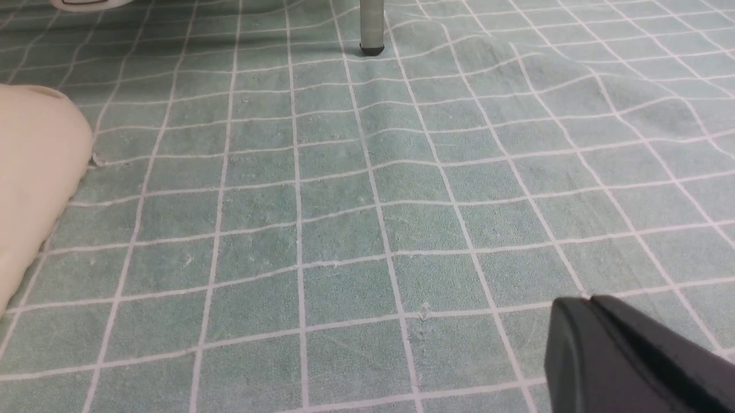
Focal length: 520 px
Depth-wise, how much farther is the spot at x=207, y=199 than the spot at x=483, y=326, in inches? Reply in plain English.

Around 3.0 inches deeper.

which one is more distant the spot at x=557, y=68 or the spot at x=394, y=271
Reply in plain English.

Farther: the spot at x=557, y=68

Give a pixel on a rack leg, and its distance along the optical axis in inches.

x=371, y=26, 18.0 inches

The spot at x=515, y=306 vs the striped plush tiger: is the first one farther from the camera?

This photo doesn't show any striped plush tiger.

